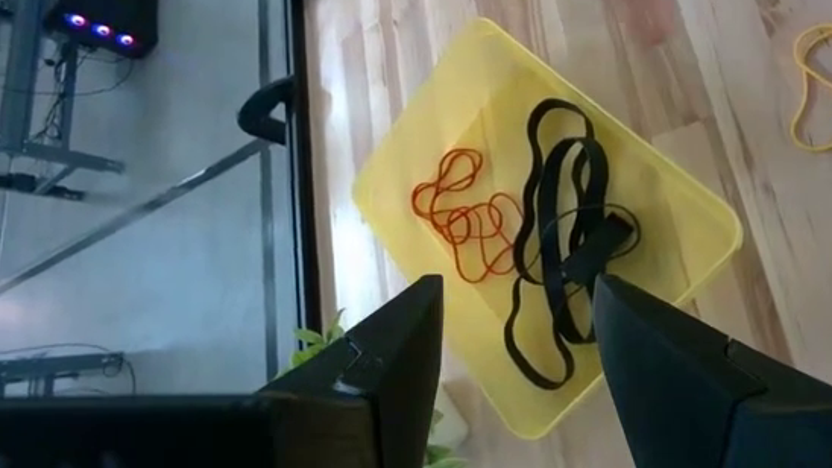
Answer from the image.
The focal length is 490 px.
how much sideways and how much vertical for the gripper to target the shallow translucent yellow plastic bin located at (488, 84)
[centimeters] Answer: left 0.7, up 1.7
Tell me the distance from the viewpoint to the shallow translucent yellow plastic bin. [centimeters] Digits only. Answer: 42.1
